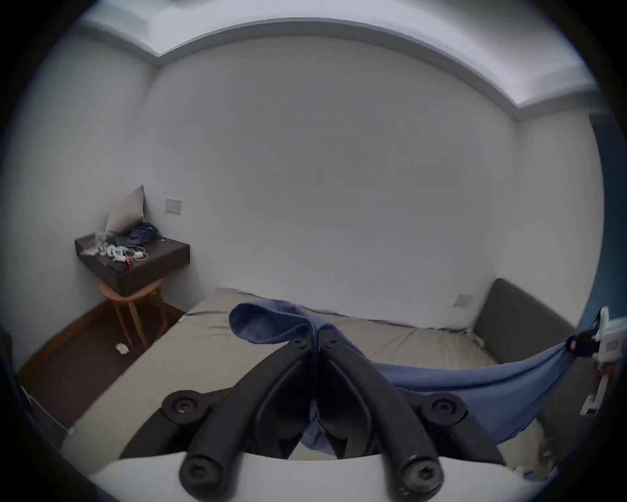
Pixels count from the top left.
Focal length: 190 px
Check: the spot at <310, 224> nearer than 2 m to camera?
Yes.
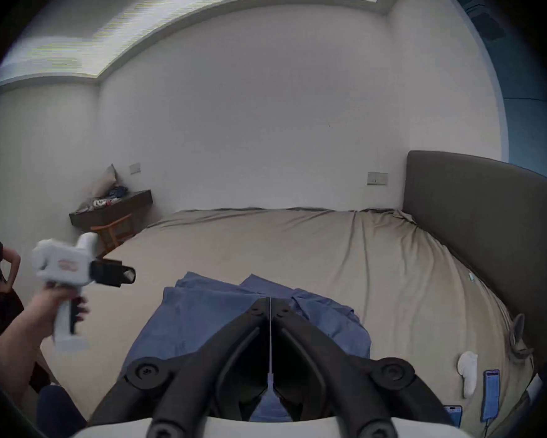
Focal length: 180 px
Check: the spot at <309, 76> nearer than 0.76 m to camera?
No.
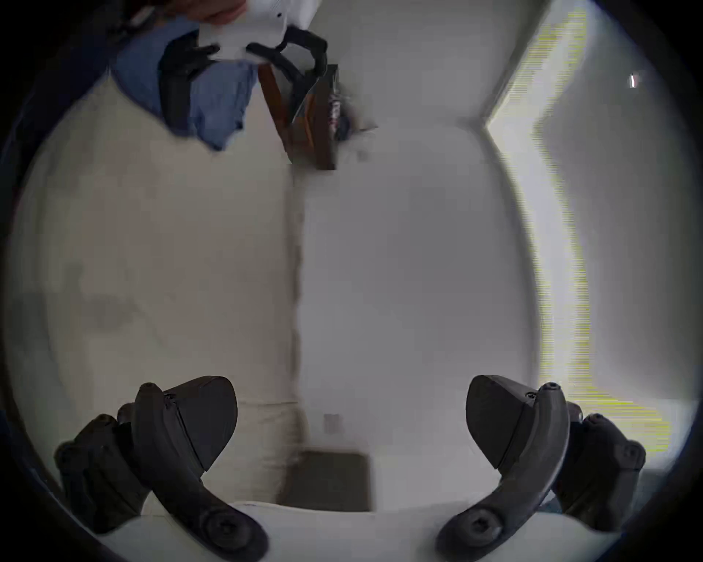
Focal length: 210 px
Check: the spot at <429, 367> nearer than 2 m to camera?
Yes.
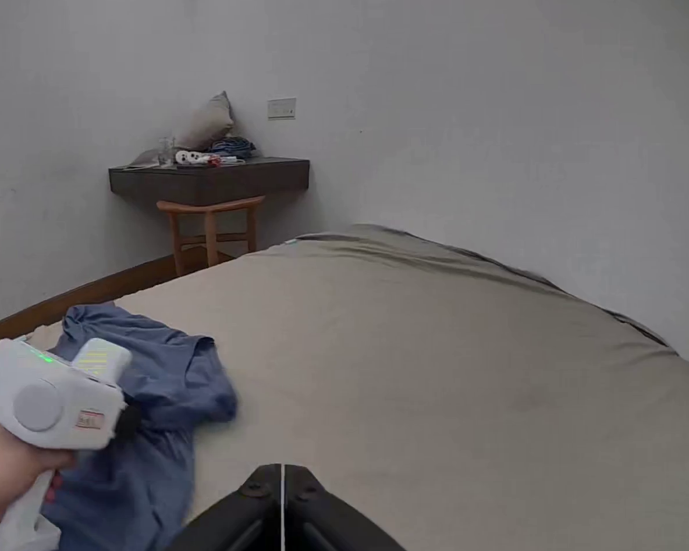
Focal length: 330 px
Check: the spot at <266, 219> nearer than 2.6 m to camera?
Yes.
